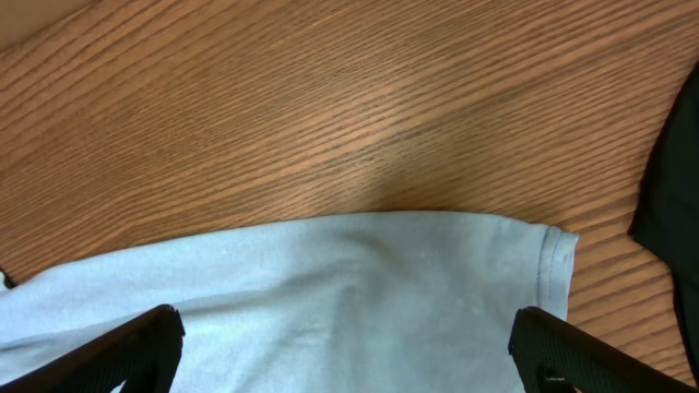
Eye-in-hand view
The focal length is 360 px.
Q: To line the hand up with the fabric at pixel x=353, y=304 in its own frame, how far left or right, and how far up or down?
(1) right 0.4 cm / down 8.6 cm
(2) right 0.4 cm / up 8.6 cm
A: (1) right 0.4 cm / down 8.6 cm
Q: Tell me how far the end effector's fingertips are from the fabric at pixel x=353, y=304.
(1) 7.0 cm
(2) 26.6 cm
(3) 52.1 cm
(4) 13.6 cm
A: (4) 13.6 cm
